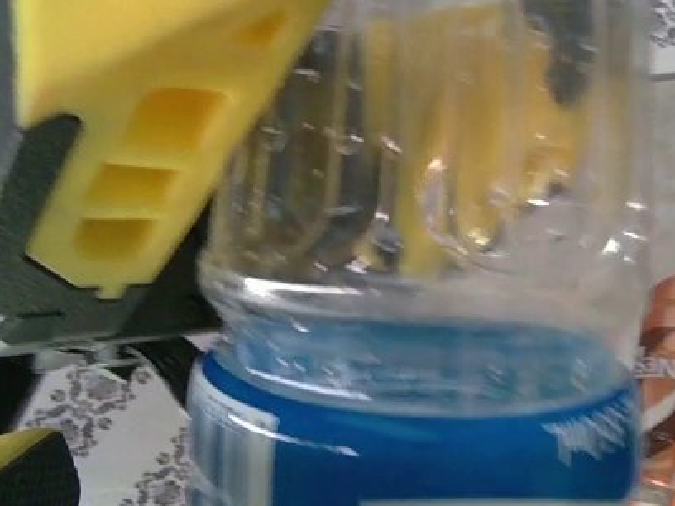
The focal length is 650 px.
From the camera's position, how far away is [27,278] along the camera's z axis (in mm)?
89

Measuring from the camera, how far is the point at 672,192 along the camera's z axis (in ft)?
1.79

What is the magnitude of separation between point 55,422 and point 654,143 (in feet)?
2.16

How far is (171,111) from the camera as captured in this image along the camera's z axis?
75 mm

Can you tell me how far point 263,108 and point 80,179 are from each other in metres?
0.02

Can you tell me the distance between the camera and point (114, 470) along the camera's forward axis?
716mm

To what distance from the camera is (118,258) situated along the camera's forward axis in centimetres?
9.4

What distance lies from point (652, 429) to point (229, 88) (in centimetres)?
38.6

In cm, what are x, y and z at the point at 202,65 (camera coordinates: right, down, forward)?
(-1.4, -2.0, 6.8)

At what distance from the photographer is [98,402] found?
70.0 centimetres

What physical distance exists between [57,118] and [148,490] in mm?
741

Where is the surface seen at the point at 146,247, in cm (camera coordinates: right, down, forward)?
(-2.6, -0.1, 9.3)

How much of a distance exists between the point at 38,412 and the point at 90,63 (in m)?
0.69

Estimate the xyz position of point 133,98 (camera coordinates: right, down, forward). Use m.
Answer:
(-0.021, -0.016, 0.068)

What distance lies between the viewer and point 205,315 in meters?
0.13

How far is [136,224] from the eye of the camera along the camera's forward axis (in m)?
0.09

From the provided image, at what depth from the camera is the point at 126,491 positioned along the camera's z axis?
725 mm
